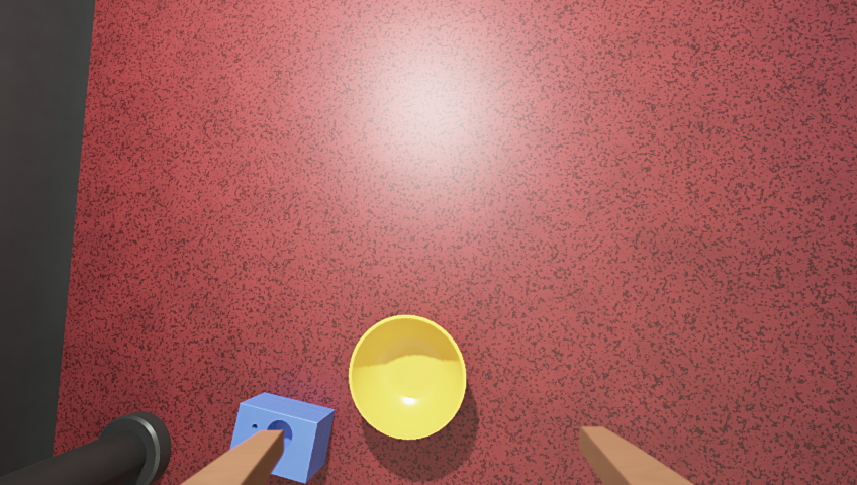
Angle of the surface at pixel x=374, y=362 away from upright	42 degrees
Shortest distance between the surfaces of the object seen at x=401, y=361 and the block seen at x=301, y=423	0.045m
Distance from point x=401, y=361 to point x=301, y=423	0.122m
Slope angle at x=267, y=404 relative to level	89 degrees
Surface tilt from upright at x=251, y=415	90 degrees
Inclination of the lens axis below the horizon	79 degrees
